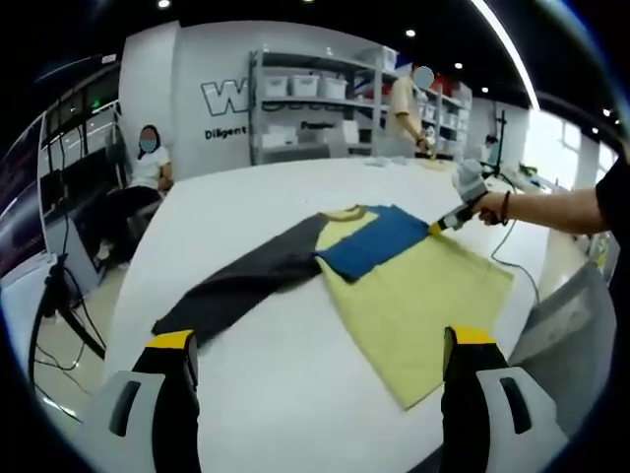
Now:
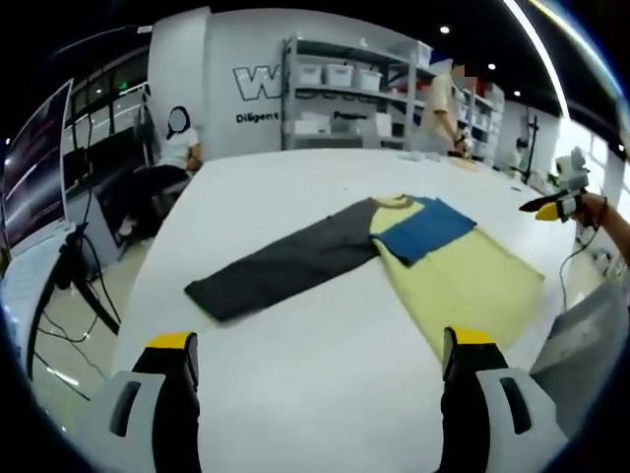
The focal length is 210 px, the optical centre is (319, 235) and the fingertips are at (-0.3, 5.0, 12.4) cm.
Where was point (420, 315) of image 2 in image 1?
[364, 332]
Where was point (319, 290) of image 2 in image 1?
[267, 312]
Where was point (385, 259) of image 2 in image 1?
[326, 277]
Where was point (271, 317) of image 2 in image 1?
[230, 342]
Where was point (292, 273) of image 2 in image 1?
[246, 294]
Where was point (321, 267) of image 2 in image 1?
[270, 288]
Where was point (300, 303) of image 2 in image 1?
[252, 326]
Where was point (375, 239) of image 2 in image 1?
[318, 257]
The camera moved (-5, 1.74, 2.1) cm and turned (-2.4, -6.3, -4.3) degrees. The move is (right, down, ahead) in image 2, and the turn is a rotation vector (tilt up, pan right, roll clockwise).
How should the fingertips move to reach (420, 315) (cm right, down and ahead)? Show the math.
Same point in image 1: (364, 332)
Lens distortion: too large to triangulate
Depth by eye ~ 22.8 cm
Right of the camera ~ 12.8 cm
Down from the camera ~ 10.1 cm
From the fingertips = (right, down, depth) - fingertips = (12.8, 10.1, 22.8) - (-0.3, 5.0, 12.4) = (13.1, 5.1, 10.4) cm
Would closing now pinch that exact spot? no
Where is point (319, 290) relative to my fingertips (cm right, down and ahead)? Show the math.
Same point in image 1: (267, 312)
Lens distortion: too large to triangulate
Depth by eye ~ 26.9 cm
Right of the camera = (x - centre x) * depth / focal length = (319 - 319) * 26.9 / 210 = 0.0 cm
Down from the camera = (y - centre y) * depth / focal length = (290 - 235) * 26.9 / 210 = 7.0 cm
From the fingertips = (right, down, depth) - fingertips = (0.0, 7.0, 26.9) - (-0.3, 5.0, 12.4) = (0.3, 2.0, 14.5) cm
Would closing now pinch that exact spot? no
